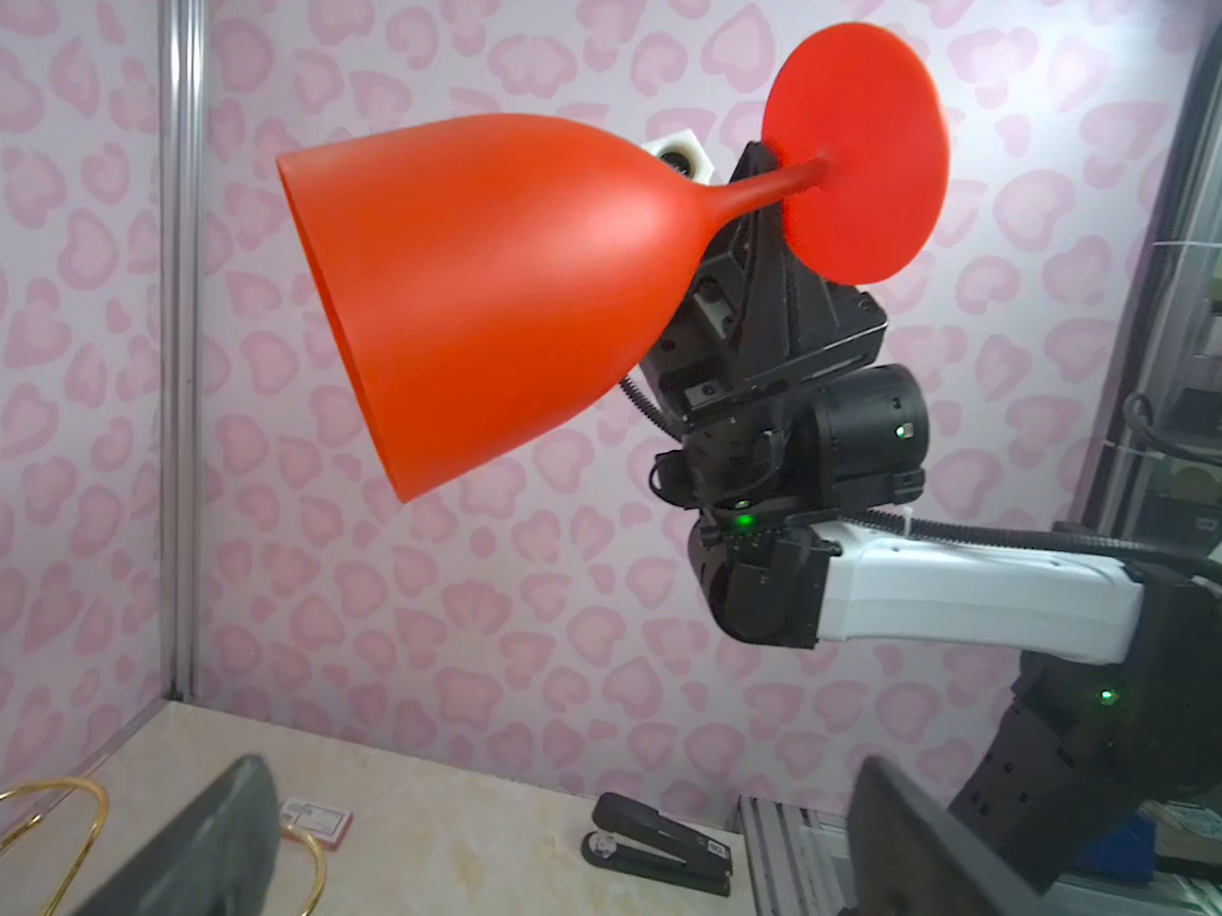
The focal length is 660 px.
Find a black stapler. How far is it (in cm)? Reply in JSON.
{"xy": [642, 844], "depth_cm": 67.6}
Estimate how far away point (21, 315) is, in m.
0.59
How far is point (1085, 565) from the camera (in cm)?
36.5
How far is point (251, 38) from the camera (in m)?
0.71
